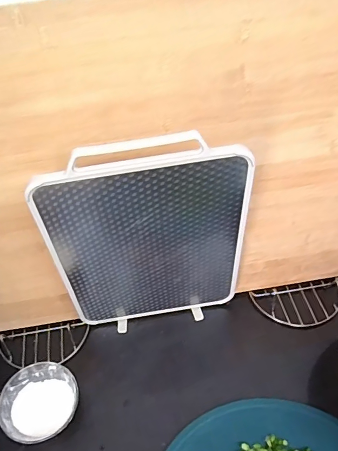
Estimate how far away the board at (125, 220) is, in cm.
58.6
